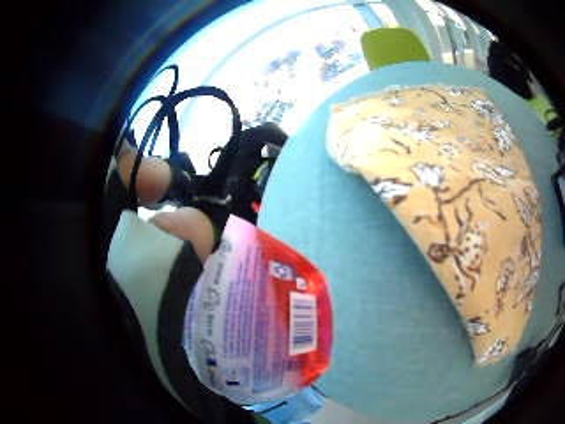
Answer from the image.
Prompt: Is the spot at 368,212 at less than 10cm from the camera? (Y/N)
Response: N.

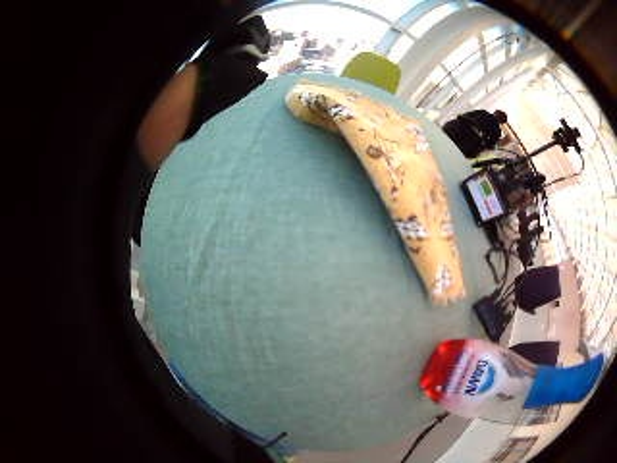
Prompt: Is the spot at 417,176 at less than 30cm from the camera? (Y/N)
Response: Y.

